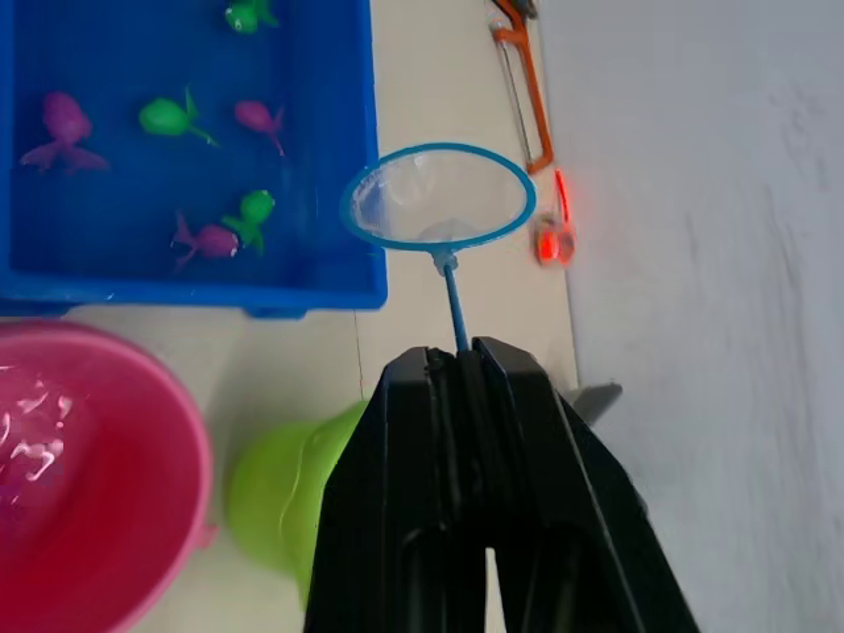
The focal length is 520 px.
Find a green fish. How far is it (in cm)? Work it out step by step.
Pixel: (256, 205)
Opposite edges: (240, 238), (275, 203)
Apparent size = sqrt((275 - 240)^2 + (238 - 203)^2) = 49 px
Physical size ≈ 2.9 cm
Distance = focal length * physical size / apparent size = 520 * 2.9 / 49 = 30.8 cm
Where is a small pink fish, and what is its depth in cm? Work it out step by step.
Pixel: (215, 240)
Opposite edges: (173, 242), (233, 233)
Apparent size = sqrt((233 - 173)^2 + (242 - 233)^2) = 61 px
Physical size ≈ 3.2 cm
Distance = focal length * physical size / apparent size = 520 * 3.2 / 61 = 27.3 cm
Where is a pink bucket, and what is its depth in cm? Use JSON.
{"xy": [107, 455], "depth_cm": 21.6}
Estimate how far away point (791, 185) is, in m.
0.528
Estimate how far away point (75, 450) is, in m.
0.217
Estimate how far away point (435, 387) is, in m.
0.074
